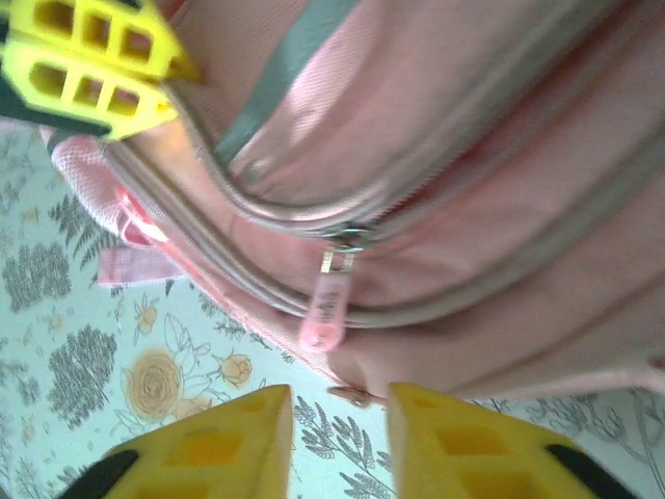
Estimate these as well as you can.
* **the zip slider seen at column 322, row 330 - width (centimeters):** 1
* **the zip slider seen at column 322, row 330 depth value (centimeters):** 12
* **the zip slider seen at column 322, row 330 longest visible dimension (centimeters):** 3
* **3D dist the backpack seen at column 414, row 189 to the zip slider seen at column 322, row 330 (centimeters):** 5
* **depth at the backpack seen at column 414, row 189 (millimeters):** 105
